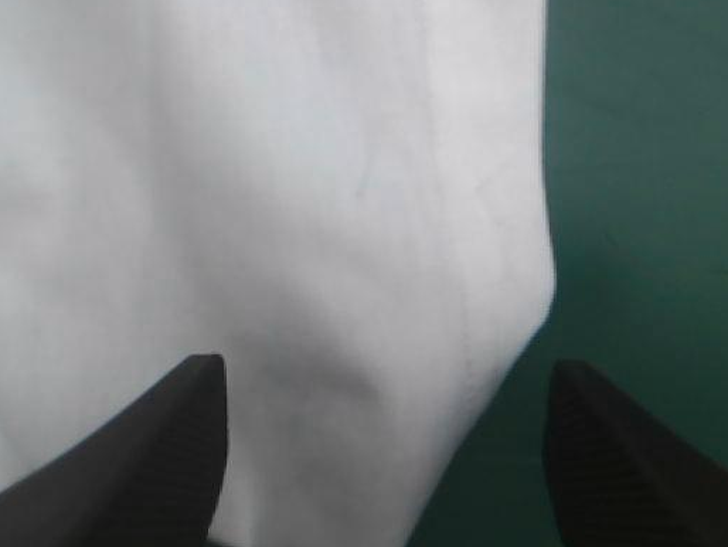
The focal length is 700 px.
Query: Range to the T-shirt at (213,129)? Give it in millimetres. Reply in plain English.
Result: The T-shirt at (213,129) sits about 139 mm away.
Query: For this photo, is the spot at pixel (697,366) or the spot at pixel (577,506) closer to the camera? Reply in plain English.
Result: The spot at pixel (577,506), it seems.
Query: Give an estimate of the distance between the T-shirt at (213,129) and the spot at pixel (582,398). Give it in millimetres. Reply in plain English.
Result: Around 85 mm, point to point.
Query: Measure how far the spot at pixel (687,491) and the spot at pixel (133,530) are from each other. Give it in millimetres. Reply in plain English.
Result: About 63 mm.
Query: The spot at pixel (582,398) — depth? Give it in millimetres. Reply in plain English.
Result: Somewhere near 104 mm.
